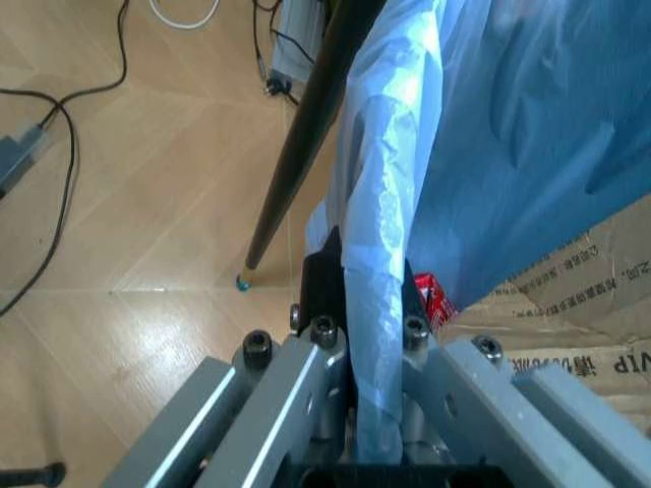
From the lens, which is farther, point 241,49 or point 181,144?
point 241,49

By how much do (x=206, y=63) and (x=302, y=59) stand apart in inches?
10.75

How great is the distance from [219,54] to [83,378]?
2.303 feet

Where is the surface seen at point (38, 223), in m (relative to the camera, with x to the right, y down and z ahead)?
(-0.621, -0.033, 0.705)

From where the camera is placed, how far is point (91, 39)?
0.836 metres

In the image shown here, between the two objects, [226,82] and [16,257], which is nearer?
[16,257]

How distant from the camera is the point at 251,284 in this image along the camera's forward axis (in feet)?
2.706

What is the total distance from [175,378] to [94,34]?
69.2 centimetres

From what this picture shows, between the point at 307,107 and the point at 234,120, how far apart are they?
0.576 metres

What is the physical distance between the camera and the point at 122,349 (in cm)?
69.9

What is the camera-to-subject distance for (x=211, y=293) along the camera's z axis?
787mm

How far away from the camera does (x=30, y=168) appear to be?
2.374 ft

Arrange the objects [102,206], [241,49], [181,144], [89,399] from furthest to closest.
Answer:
[241,49]
[181,144]
[102,206]
[89,399]

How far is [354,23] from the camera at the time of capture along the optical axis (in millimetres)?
312

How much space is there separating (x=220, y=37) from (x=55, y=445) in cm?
84.3

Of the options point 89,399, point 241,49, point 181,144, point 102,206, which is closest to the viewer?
point 89,399

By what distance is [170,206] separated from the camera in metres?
0.802

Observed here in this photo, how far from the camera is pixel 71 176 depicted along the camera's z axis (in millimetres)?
747

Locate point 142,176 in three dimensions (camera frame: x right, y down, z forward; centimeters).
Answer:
(-44.5, -12.4, 79.9)

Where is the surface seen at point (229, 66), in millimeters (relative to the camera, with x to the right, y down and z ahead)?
(-277, -384, 948)

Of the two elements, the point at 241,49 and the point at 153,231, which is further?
the point at 241,49

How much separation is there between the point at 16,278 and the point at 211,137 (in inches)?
18.54

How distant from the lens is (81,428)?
0.646m
